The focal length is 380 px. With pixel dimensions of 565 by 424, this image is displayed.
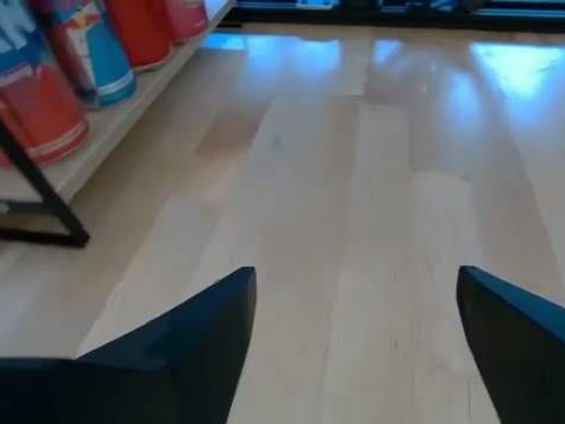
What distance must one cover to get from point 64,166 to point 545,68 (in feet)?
1.584

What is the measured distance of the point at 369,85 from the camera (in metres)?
0.405

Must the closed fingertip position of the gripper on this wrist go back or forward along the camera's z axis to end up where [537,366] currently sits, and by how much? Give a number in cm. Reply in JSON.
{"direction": "back", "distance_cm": 4.1}

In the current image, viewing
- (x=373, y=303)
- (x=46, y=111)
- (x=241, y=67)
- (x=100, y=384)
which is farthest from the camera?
(x=241, y=67)

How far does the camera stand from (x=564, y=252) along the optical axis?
0.237 m

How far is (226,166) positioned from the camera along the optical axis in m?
0.328

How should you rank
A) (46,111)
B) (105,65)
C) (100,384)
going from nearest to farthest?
1. (100,384)
2. (46,111)
3. (105,65)

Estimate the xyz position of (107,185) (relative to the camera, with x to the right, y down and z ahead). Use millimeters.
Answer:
(-141, -21, 322)

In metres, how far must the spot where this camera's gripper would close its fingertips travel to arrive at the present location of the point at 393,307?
0.130

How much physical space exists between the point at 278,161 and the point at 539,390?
0.275 meters

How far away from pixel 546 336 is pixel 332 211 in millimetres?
219

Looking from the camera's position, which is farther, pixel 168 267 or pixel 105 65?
pixel 105 65

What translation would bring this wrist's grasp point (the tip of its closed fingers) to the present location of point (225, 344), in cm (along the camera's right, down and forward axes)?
(-3.2, 0.8, -2.7)

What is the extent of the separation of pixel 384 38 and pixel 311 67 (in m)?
0.123

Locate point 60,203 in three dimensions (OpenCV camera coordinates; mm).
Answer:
(-138, -5, 250)

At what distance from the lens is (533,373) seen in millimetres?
68

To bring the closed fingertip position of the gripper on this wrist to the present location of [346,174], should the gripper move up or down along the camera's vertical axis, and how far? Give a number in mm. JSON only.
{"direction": "up", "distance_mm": 51}

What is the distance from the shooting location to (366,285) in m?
0.235

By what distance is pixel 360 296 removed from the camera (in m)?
0.230

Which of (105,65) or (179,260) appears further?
(105,65)

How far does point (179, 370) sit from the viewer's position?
0.063 meters

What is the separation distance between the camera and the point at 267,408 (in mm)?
192

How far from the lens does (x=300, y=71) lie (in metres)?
0.438

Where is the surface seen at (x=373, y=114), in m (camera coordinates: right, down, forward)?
(0.089, -0.095, 0.366)

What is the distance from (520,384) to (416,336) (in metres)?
0.144

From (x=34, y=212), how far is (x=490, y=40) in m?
0.520

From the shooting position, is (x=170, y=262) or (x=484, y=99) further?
(x=484, y=99)
